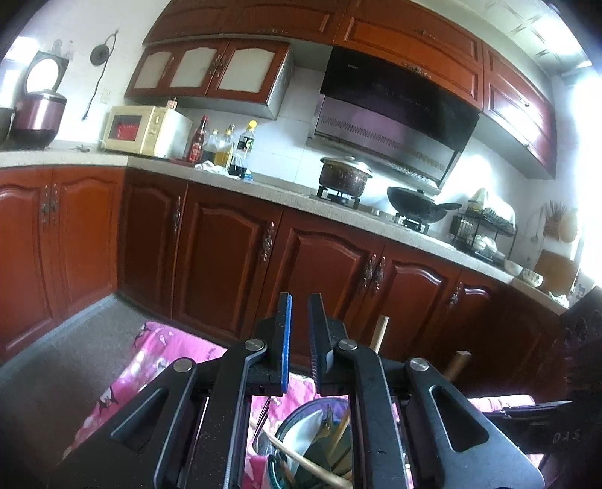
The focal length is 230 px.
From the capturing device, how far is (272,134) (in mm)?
1295

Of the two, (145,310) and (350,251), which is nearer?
(350,251)

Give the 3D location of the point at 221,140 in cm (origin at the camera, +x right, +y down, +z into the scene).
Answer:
(-40.7, -56.2, 109.1)

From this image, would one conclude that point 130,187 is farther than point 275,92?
No

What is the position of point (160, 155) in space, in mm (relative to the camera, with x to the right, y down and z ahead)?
(-757, -502, 1050)

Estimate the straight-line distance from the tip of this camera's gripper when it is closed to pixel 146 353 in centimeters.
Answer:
29.7

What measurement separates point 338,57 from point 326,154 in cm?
59.1

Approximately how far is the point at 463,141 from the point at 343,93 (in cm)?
74.4

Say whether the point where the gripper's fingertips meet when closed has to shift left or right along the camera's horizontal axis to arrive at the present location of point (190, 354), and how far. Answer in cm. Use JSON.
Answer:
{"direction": "left", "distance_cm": 15.7}

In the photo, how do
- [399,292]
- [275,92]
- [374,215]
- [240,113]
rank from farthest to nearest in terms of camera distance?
[240,113]
[275,92]
[374,215]
[399,292]

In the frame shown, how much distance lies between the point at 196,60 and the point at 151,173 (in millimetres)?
788

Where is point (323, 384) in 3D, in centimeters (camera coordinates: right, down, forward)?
(0.8, 4.4, 6.5)

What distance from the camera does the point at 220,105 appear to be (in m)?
1.132

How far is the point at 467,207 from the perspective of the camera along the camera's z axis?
125.0 centimetres

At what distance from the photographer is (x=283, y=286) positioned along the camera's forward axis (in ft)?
2.960

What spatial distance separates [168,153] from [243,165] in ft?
1.648

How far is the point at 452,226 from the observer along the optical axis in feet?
4.355

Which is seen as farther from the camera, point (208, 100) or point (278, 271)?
point (208, 100)

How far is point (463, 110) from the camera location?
2.866ft

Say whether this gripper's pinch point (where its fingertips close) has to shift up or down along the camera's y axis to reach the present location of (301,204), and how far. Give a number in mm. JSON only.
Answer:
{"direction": "up", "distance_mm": 183}

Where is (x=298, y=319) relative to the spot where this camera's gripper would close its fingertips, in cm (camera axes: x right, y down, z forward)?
(0.3, 26.7, 79.9)

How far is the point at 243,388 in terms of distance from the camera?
0.187 feet

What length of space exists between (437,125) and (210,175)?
1194 mm

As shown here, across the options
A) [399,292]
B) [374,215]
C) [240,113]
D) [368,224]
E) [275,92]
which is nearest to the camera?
[368,224]

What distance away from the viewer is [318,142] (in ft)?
4.205

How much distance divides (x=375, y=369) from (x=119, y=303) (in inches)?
55.31

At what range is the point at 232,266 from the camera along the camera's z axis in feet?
2.945
